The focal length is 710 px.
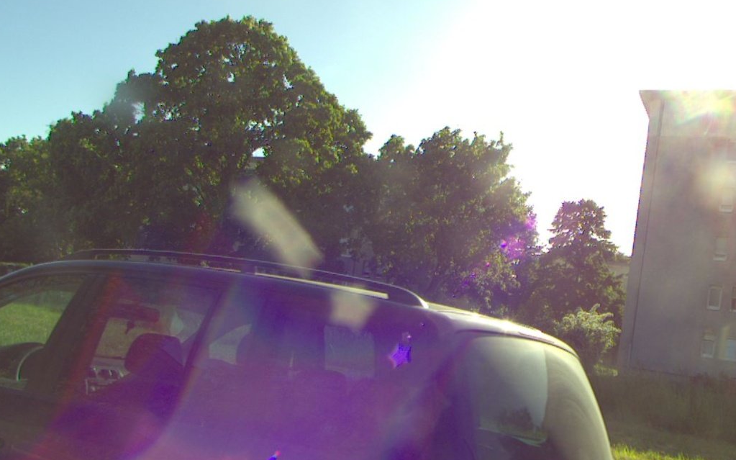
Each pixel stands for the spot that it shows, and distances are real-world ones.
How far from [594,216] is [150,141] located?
31620 mm

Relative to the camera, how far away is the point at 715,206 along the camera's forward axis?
1526 inches

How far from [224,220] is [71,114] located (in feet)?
35.7

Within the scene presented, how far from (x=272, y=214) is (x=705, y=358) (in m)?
25.2

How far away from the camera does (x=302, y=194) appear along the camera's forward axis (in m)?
41.8

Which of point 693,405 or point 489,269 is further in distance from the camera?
point 489,269

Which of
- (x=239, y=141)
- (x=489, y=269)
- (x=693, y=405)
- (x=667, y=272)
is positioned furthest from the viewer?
(x=489, y=269)

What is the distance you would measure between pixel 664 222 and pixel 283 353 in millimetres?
41499

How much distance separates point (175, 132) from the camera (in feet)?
116

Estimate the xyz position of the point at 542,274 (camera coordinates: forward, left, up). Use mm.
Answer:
(52384, -13088, -3205)

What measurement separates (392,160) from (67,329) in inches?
1675

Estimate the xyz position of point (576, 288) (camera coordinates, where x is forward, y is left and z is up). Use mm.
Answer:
(49800, -14991, -3971)

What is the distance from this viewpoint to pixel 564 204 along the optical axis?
52310 mm

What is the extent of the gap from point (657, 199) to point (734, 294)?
22.2ft

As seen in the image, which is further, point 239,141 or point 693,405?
point 239,141

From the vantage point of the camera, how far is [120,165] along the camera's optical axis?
3714cm

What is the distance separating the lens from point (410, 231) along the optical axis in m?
43.1

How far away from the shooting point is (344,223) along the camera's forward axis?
39918mm

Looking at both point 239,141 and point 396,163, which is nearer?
point 239,141

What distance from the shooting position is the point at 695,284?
3847cm

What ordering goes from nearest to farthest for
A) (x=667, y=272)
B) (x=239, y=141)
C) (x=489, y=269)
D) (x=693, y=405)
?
(x=693, y=405) → (x=239, y=141) → (x=667, y=272) → (x=489, y=269)

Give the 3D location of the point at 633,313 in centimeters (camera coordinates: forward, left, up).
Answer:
(3988, -1545, -460)

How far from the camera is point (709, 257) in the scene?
38.4 metres
